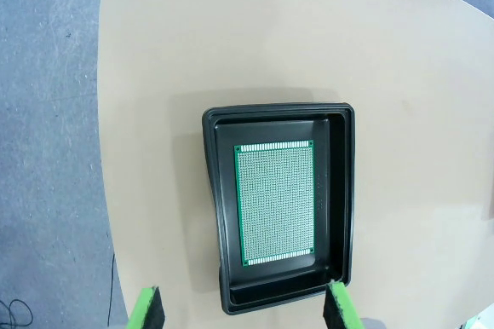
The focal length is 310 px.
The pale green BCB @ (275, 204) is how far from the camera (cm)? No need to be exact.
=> about 30 cm
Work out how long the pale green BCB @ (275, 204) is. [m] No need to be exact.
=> about 0.12 m
